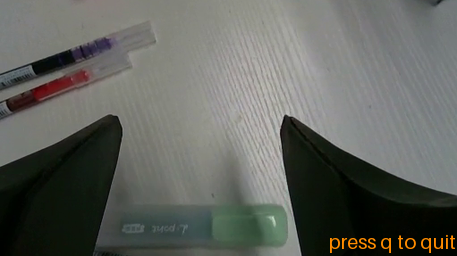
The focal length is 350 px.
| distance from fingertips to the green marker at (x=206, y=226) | 3.7in. |
